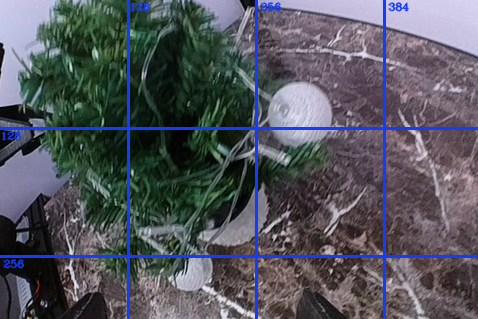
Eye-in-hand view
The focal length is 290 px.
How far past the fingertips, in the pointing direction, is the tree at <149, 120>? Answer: About 10.4 centimetres
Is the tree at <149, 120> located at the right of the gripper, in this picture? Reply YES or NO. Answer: NO
